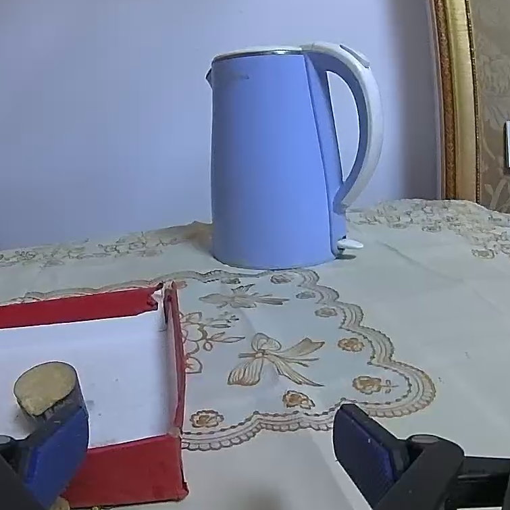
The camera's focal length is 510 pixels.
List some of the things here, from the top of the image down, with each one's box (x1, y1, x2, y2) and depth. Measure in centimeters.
- blue electric kettle: [207, 43, 382, 270]; 50.2 cm
- cylindrical cork-topped object: [14, 361, 84, 420]; 24.9 cm

